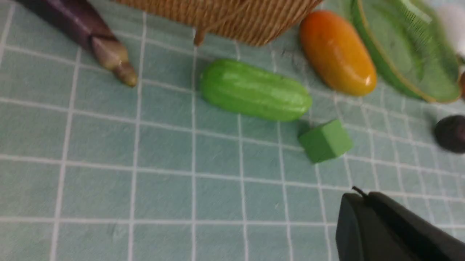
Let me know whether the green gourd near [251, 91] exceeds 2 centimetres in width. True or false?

true

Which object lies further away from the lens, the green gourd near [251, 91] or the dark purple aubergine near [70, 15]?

the green gourd

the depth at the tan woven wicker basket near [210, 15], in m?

0.315 metres

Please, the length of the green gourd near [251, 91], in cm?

11.4 centimetres

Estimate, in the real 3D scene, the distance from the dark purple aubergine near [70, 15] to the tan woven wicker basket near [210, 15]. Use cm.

12.6 centimetres

